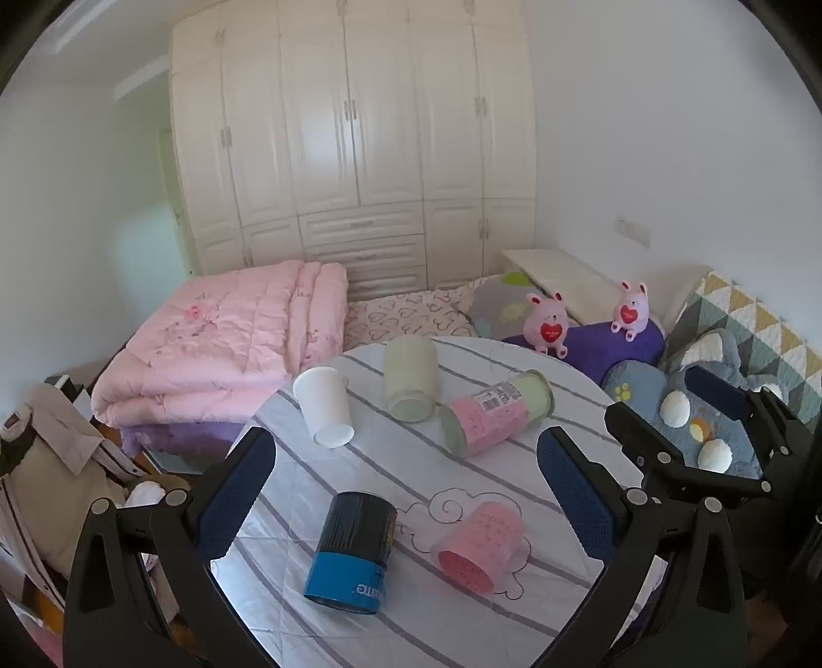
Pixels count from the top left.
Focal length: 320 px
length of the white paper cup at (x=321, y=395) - 10.5 cm
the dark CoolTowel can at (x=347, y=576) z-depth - 18.9 cm
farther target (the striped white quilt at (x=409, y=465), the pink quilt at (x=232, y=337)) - the pink quilt
